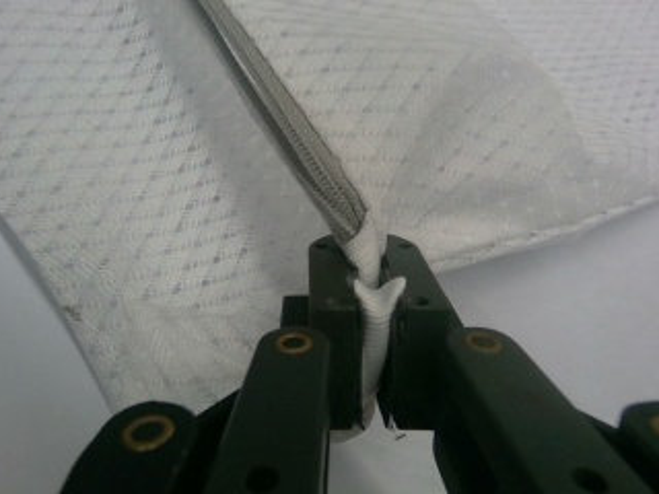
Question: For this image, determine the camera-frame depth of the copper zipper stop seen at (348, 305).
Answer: This photo doesn't show any copper zipper stop.

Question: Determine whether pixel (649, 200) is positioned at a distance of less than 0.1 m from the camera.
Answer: no

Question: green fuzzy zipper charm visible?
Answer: no

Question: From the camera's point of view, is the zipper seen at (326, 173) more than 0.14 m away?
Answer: no

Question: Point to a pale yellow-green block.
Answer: I'd need a view that shows the pale yellow-green block, and this one doesn't.

